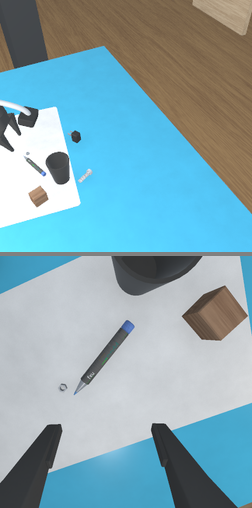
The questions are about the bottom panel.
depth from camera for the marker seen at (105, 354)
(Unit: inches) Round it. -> 7 inches.
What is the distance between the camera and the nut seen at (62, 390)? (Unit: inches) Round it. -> 8 inches.
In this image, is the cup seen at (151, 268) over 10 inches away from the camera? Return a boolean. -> False
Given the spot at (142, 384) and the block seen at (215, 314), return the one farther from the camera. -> The spot at (142, 384).
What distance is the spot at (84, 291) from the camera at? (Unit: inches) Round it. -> 7 inches.
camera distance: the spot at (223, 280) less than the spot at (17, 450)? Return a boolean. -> True
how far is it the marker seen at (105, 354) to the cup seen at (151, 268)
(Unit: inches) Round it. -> 4 inches.
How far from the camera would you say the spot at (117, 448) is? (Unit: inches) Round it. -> 9 inches.
